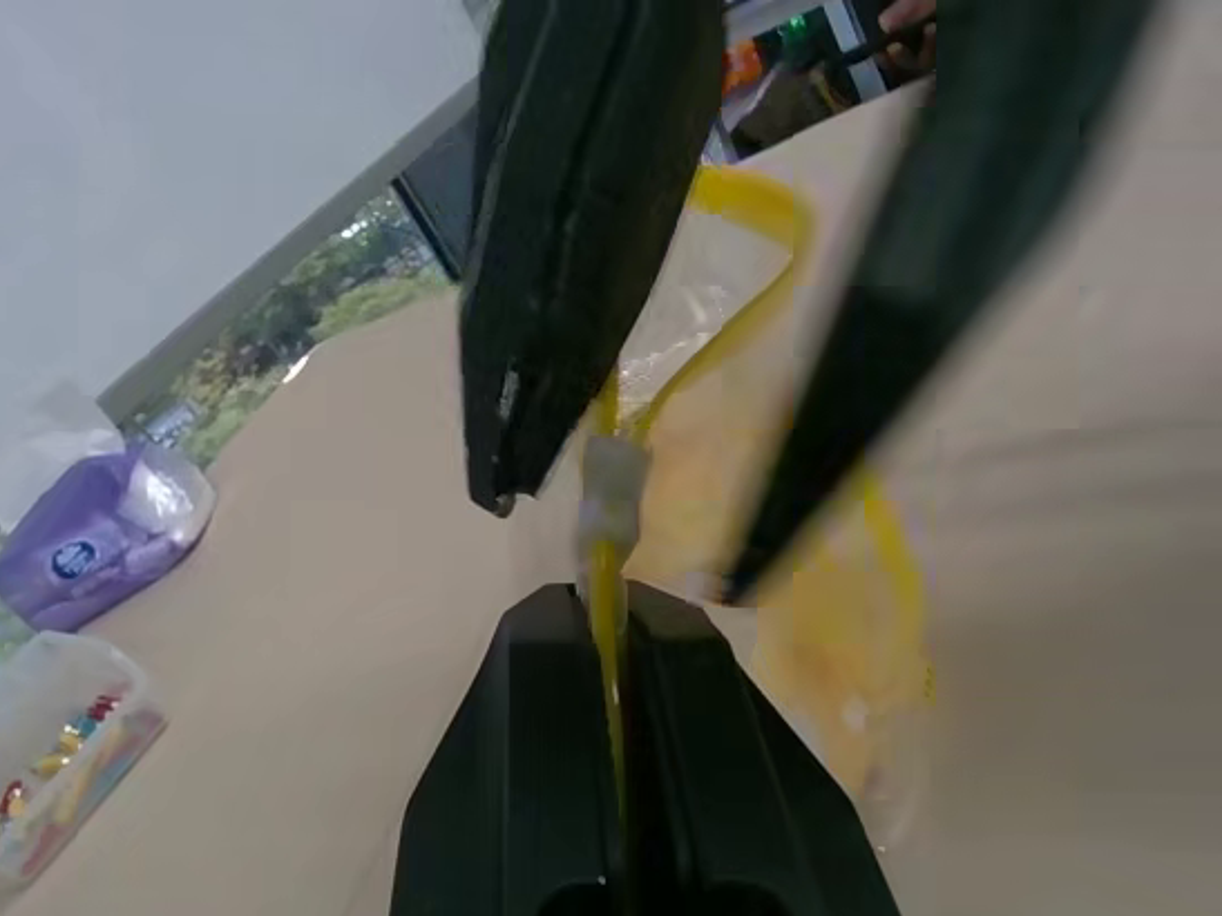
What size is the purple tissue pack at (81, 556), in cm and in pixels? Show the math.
Physical size ≈ 13.6 cm
Endpoints: (22, 616), (180, 458)
Size in pixels = sqrt((180 - 22)^2 + (616 - 458)^2) = 223 px
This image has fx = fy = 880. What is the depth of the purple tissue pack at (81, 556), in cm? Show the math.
Depth = focal length * physical size / size in pixels = 880 * 13.6 / 223 = 53.7 cm
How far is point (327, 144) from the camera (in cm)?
93.9
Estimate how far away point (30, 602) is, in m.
0.535
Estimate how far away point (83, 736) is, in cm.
38.0
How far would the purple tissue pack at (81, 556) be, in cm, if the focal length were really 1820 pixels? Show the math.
Depth = focal length * physical size / size in pixels = 1820 * 13.6 / 223 = 111.0 cm
